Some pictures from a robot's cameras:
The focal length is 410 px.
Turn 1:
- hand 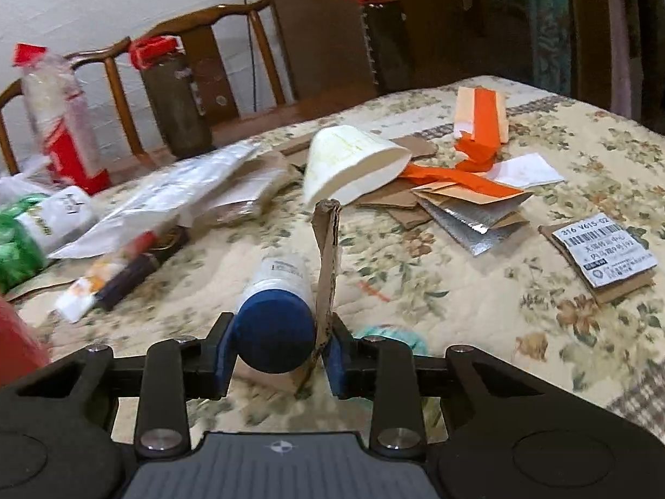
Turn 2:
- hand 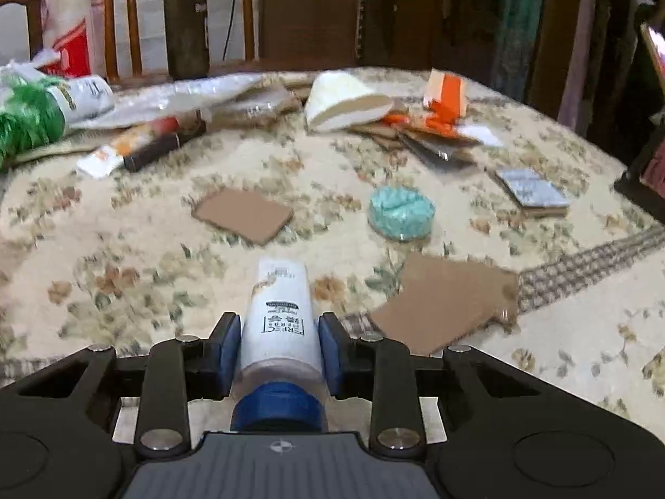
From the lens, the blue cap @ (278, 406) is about 9.5 centimetres away.
